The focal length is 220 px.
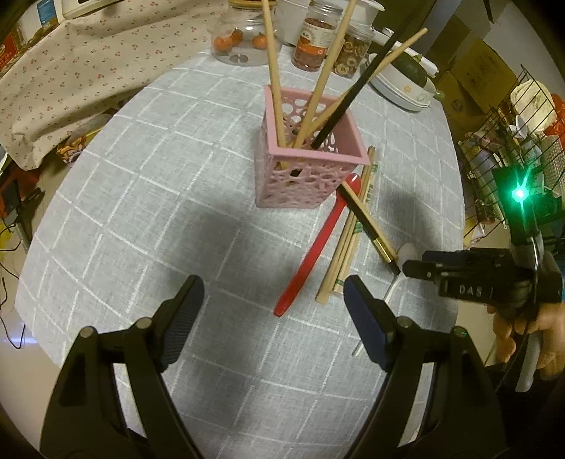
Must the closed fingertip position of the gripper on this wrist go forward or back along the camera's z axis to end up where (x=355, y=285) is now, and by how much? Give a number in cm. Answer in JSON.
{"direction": "back", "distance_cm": 3.2}

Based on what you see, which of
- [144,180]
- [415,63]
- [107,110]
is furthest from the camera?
[107,110]

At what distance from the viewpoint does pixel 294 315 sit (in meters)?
0.198

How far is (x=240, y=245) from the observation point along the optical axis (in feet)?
0.694

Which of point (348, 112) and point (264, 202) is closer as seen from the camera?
point (348, 112)

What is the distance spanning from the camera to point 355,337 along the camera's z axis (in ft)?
0.650

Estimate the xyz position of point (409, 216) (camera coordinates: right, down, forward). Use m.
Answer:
(0.193, -0.008, 0.264)

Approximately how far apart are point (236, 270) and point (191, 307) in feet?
0.359

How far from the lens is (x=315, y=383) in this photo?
0.573 feet

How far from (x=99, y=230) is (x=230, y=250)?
15.4 cm

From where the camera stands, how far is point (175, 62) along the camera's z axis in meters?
0.401

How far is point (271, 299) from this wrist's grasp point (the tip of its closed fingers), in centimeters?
7.9

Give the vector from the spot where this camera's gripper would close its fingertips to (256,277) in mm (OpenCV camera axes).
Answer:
(-16, 18, 73)

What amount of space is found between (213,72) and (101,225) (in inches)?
11.59

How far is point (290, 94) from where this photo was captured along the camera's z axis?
0.532 feet

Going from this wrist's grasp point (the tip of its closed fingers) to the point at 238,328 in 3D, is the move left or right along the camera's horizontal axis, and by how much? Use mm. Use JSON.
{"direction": "left", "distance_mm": 32}

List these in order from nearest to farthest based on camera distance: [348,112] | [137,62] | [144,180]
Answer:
[348,112], [144,180], [137,62]

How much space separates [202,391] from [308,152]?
0.230 meters

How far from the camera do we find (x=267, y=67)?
0.322 metres

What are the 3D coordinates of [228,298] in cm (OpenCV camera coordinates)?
(-4.2, 7.1, 19.3)

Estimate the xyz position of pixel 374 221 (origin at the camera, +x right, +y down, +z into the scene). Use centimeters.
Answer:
(11.9, -0.1, 23.4)

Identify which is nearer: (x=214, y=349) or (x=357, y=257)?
(x=214, y=349)

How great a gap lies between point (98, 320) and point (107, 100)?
19.94 inches

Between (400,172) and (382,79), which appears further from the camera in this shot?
(382,79)

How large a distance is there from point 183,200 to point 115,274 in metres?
0.109

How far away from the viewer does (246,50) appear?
0.285 m

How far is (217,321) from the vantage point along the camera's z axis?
7.21 inches
